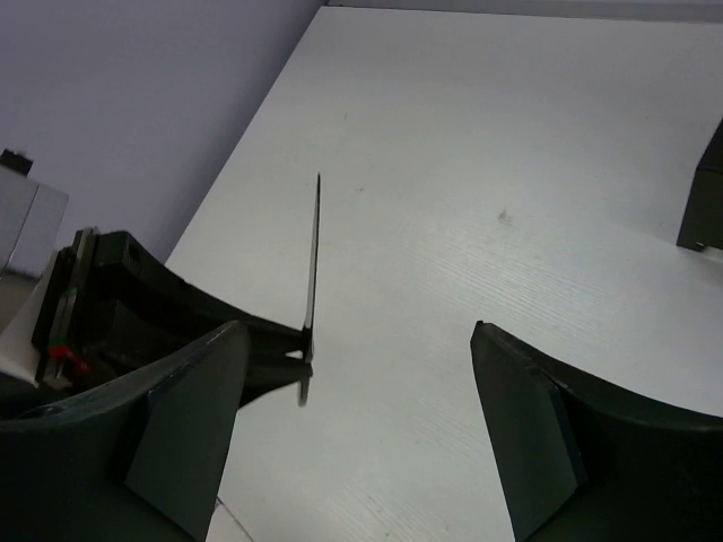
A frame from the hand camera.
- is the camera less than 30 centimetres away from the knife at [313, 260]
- No.
